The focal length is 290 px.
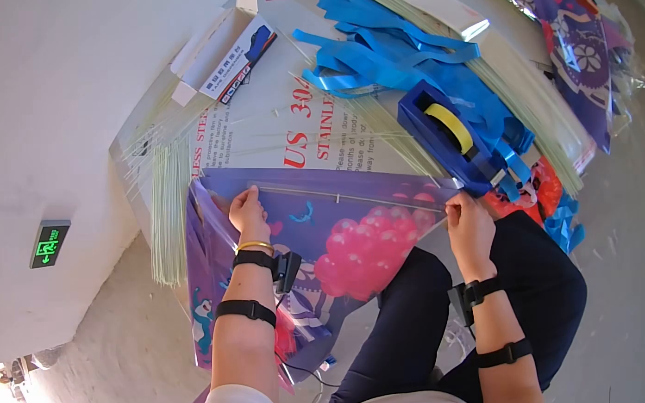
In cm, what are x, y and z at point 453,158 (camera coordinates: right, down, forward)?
(21.3, -7.4, 42.7)

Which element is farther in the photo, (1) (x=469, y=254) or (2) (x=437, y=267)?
(2) (x=437, y=267)

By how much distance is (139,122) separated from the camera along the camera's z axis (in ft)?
2.377

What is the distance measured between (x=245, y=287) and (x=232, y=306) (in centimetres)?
4.3

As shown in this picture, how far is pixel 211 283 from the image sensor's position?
59.1 centimetres

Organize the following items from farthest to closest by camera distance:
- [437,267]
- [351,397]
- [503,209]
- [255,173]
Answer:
[503,209]
[255,173]
[437,267]
[351,397]

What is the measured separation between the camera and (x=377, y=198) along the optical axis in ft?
1.708

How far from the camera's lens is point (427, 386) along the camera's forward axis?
452mm

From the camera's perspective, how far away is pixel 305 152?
0.562 meters

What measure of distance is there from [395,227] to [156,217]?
23.18 inches

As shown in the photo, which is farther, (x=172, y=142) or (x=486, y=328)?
(x=172, y=142)

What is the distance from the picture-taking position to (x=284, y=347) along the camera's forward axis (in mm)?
544

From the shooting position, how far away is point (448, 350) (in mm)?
879

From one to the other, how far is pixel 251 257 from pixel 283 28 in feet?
1.765

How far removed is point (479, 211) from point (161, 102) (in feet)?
2.718

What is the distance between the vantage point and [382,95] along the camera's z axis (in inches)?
20.52

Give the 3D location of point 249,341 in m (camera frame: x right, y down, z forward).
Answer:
(-0.090, 0.178, 0.322)

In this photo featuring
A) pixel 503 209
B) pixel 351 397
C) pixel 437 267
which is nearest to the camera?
pixel 351 397

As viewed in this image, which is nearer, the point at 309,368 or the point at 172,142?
the point at 309,368

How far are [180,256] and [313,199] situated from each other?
1.224 ft

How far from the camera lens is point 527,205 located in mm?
743

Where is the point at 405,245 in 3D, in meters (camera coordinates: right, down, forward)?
(0.152, 0.078, 0.502)

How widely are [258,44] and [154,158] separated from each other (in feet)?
1.357
